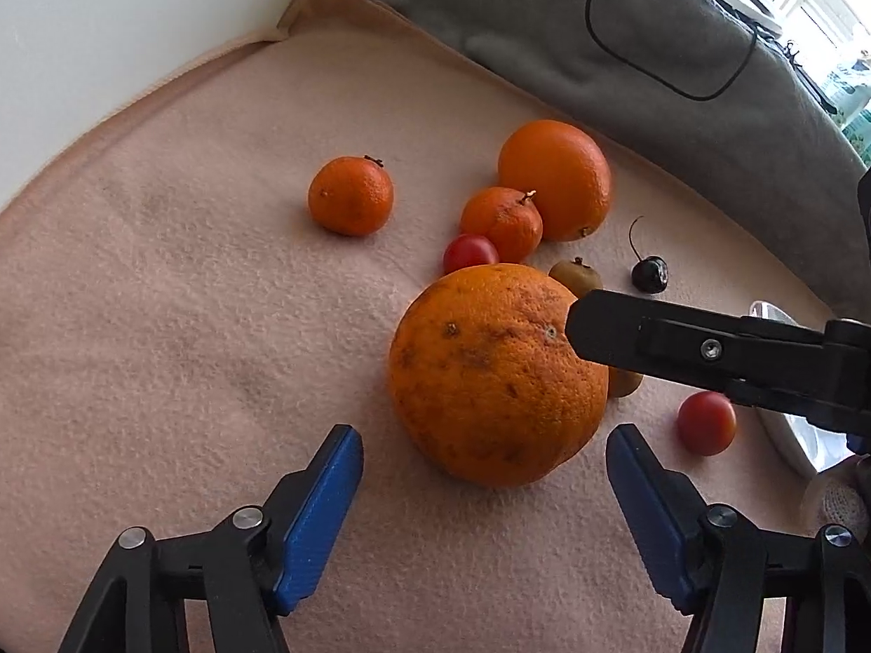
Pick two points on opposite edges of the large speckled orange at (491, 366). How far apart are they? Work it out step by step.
Actual span ≈ 6.9 cm
Endpoints: (449, 271), (541, 478)
Span in the image = √((541 − 449)² + (478 − 271)²) = 227 px
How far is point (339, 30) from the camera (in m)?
0.284
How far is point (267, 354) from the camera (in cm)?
13.2
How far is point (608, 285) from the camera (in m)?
0.254
